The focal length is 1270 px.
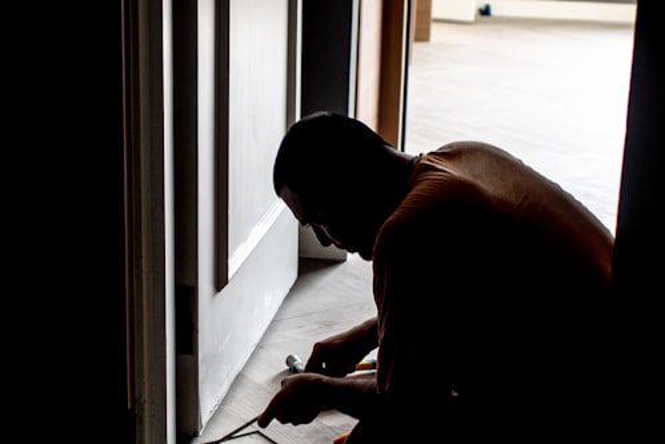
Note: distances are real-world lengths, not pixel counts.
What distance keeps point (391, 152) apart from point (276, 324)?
3.53 ft

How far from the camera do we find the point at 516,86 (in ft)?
18.5

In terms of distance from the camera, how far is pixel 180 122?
2.18 m

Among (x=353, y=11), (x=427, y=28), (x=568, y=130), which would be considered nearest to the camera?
(x=353, y=11)

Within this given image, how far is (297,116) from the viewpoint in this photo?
299 cm

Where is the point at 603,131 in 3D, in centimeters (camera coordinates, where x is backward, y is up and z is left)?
(-489, 34, -102)

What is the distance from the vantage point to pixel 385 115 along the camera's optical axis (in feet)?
12.3

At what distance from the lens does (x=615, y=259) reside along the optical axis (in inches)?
66.6

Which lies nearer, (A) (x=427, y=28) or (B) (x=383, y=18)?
(B) (x=383, y=18)

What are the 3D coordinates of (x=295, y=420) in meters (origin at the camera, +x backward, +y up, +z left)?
(-2.20, -0.34, 0.06)

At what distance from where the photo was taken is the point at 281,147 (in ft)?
6.65

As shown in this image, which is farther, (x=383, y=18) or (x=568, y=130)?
(x=568, y=130)

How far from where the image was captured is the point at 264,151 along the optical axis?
2.74 meters

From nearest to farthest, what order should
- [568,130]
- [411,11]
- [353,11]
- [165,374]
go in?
[165,374] < [353,11] < [411,11] < [568,130]

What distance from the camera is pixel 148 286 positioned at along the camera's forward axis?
2146 millimetres

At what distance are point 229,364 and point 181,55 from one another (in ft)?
2.43

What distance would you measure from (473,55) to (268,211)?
11.7 feet

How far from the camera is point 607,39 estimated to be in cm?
675

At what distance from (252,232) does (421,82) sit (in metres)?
3.06

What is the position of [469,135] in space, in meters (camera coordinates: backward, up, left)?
(-4.76, 0.32, -0.51)

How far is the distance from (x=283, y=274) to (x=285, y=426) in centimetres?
64

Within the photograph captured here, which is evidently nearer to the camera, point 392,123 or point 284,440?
point 284,440

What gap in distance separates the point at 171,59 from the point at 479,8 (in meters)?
5.48
